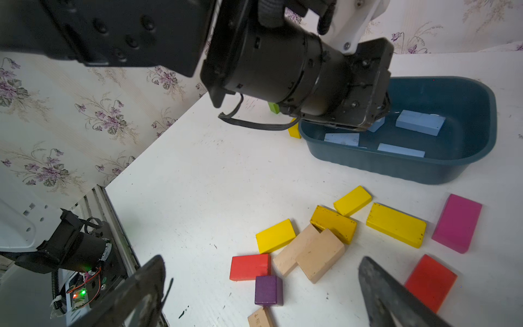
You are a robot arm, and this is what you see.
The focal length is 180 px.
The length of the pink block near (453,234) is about 6 centimetres.
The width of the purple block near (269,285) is 4 centimetres.
